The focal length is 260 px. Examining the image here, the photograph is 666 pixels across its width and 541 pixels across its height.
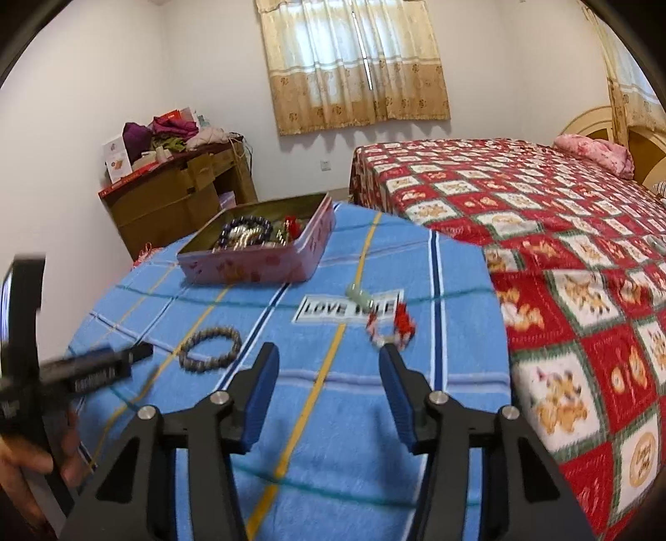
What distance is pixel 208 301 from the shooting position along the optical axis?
0.283m

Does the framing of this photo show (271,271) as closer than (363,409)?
No

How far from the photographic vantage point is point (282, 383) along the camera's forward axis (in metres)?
0.173

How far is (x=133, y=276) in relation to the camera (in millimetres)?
381

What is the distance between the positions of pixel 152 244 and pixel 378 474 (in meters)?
1.516

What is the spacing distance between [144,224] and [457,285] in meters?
1.476

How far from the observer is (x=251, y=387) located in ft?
0.273

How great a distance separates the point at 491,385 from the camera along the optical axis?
123 mm

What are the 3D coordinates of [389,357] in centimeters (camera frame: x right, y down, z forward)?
(2.7, 3.1, 10.3)

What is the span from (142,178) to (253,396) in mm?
1381

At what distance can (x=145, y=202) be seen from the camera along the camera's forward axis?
41.25 inches

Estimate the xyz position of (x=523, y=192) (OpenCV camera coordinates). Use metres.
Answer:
(0.411, -0.189, 0.385)

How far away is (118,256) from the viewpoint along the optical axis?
3.673 feet

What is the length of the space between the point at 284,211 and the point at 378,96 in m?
1.935

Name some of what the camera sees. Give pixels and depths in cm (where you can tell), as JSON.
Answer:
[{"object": "cluttered wooden desk", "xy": [174, 195], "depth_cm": 104.8}, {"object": "brown bracelet", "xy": [210, 347]}, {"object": "tin", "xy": [258, 264], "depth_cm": 27.6}, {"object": "curtained window", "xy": [358, 63]}, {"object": "pink pillow", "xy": [595, 151]}, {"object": "label", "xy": [329, 308], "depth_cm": 23.2}]

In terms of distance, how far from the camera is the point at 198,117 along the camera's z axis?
1570 millimetres

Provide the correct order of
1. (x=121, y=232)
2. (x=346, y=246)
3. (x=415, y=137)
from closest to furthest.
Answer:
(x=346, y=246), (x=121, y=232), (x=415, y=137)

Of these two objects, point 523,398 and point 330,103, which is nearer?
point 523,398
